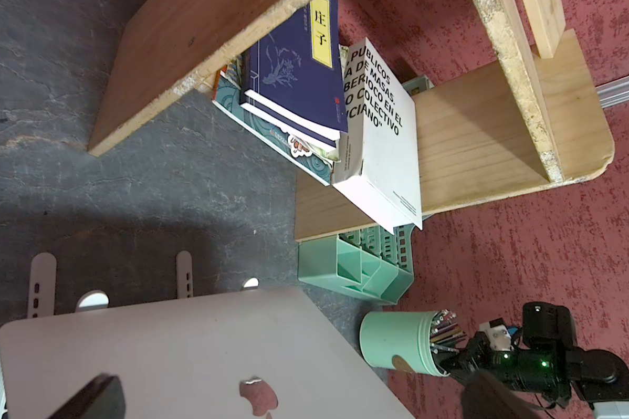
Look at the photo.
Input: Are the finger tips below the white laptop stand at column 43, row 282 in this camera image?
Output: yes
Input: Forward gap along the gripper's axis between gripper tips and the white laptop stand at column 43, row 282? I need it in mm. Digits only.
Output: 220
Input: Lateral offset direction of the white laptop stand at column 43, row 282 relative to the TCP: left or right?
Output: left
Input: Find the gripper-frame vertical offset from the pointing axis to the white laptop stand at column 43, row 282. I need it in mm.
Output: 155 down
